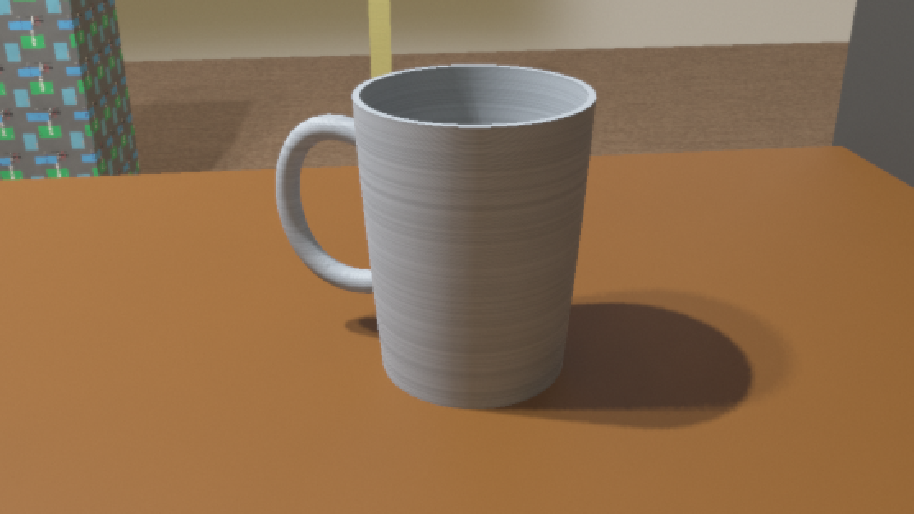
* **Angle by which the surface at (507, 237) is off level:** 86°
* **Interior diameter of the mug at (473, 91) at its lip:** 8.2 cm
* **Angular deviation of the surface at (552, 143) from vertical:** 2°
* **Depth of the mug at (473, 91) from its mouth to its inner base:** 10.3 cm
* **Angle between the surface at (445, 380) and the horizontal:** 85°
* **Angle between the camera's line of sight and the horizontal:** 26°
